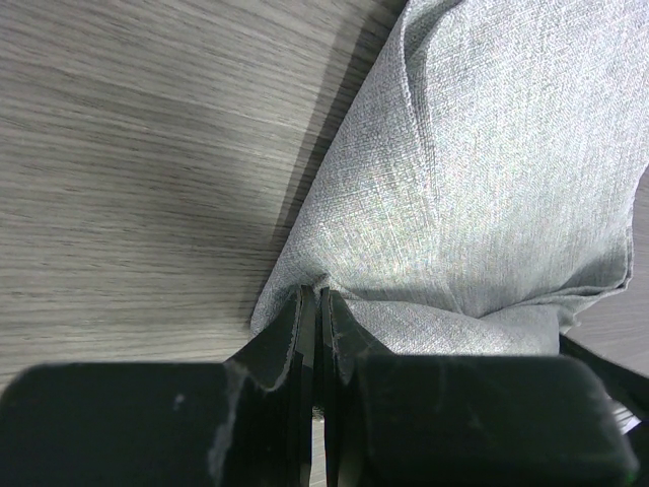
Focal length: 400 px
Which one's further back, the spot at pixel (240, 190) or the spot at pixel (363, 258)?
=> The spot at pixel (363, 258).
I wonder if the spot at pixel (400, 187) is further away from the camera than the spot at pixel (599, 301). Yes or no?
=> No.
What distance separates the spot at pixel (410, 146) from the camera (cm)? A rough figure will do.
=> Roughly 13 cm.
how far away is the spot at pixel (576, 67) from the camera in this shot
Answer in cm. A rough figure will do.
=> Roughly 16 cm.
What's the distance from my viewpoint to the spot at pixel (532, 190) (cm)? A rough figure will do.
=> Roughly 19 cm.
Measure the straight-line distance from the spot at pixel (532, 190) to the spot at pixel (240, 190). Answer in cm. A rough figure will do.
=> Roughly 15 cm.
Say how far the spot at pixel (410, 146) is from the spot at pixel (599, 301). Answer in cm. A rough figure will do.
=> Roughly 29 cm.
